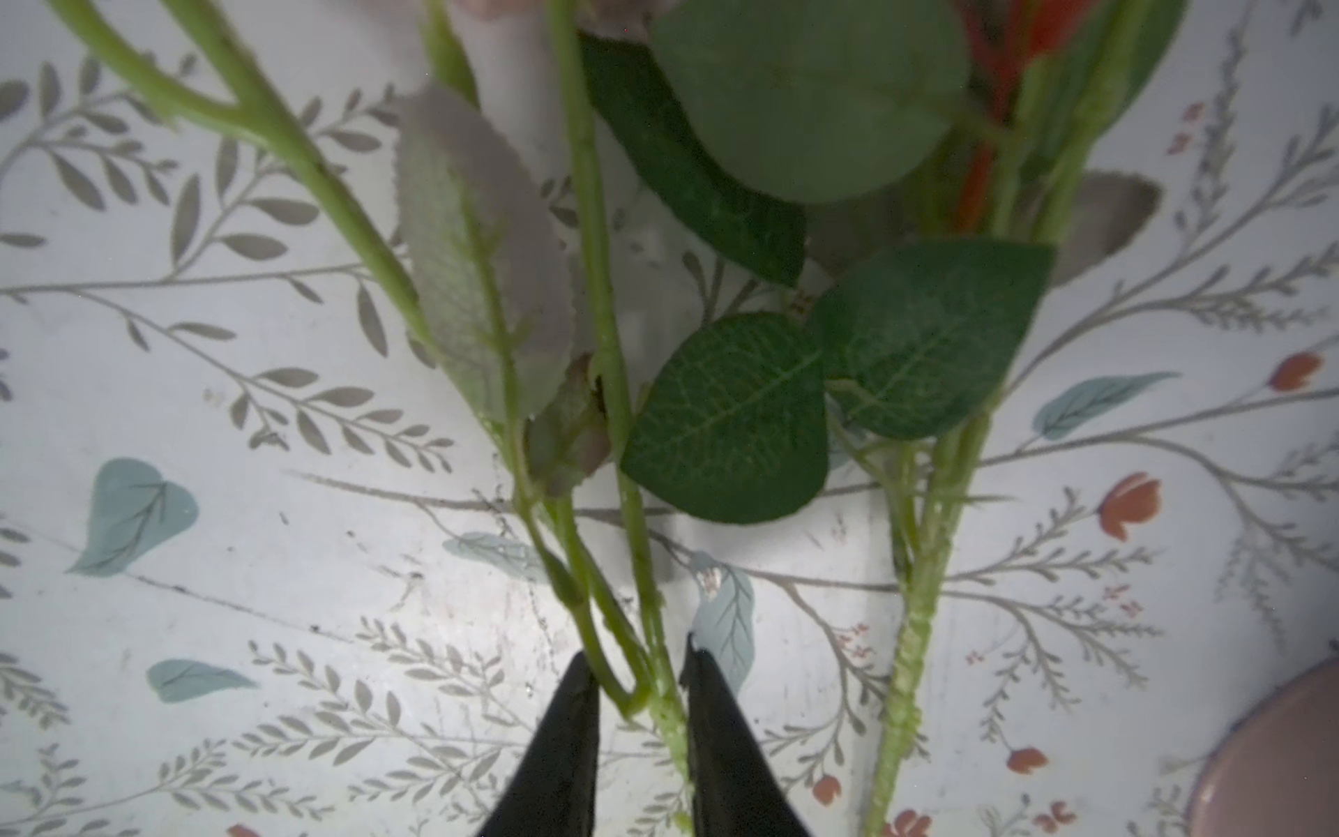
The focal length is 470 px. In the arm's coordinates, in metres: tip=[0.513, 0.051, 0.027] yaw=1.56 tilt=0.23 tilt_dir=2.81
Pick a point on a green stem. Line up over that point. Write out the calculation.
Green stem: pixel (667, 707)
Going straight down, the gripper lands at: (648, 638)
Offset right in the image ≈ 0.005 m
Offset up in the image ≈ -0.018 m
Image right, in the arm's axes = (cos(yaw), sin(yaw)) = (cos(1.56), sin(1.56)) = (0.011, 1.000)
Image up, in the arm's axes = (-sin(yaw), cos(yaw)) = (-1.000, 0.011)
Move = offset right · image right + offset up · image up = 0.005 · (0.011, 1.000) + (-0.018) · (-1.000, 0.011) = (0.018, 0.005) m
New position = tip + move = (0.513, 0.051) + (0.018, 0.005) = (0.531, 0.056) m
Length of the move = √(0.018² + 0.005²) = 0.019 m
Already lined up (within 0.02 m)? 0.019 < 0.02, so yes
